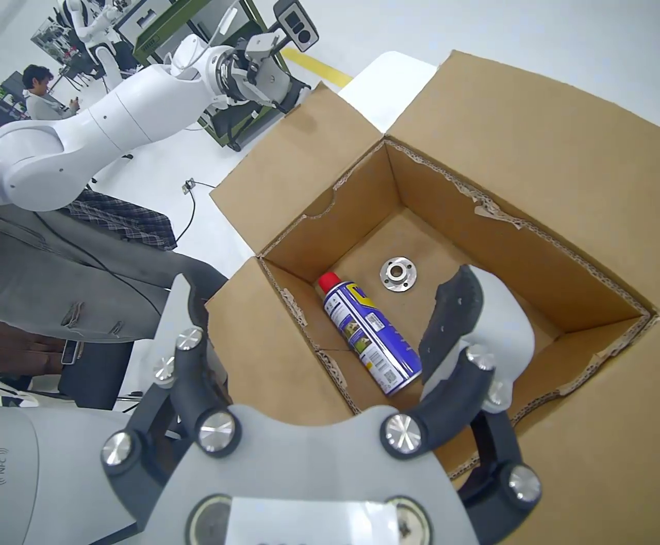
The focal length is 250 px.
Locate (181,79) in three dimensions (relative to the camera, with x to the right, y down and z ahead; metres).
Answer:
(-0.204, -0.272, 0.344)

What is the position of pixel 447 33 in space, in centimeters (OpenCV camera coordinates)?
(75.2, -135.3, 131.7)

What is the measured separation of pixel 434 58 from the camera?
1.302 meters

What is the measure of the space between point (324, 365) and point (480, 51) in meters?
1.781

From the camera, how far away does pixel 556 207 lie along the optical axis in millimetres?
190

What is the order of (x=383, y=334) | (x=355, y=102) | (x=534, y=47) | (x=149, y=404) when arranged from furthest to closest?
(x=534, y=47)
(x=355, y=102)
(x=383, y=334)
(x=149, y=404)

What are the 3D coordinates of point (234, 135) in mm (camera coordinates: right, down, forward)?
(-592, -892, 1675)

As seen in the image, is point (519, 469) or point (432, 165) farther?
point (432, 165)

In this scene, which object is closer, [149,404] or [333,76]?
[149,404]

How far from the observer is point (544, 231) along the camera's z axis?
19.7 cm

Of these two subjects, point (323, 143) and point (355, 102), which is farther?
point (355, 102)

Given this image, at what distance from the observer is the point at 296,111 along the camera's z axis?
333 millimetres

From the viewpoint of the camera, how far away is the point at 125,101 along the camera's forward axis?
32.8 centimetres

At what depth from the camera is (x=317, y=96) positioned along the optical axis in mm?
327

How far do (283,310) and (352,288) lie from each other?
12.1cm

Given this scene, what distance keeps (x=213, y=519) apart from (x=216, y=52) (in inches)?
18.12

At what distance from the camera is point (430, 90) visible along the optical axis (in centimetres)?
27.0

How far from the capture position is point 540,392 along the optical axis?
0.184m

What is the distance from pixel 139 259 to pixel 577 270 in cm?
88.2

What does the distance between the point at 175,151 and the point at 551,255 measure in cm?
262.0

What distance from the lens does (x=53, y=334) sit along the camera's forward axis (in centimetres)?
53.9

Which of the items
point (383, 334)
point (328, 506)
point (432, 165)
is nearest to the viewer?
point (328, 506)

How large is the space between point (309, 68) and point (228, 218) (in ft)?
6.425
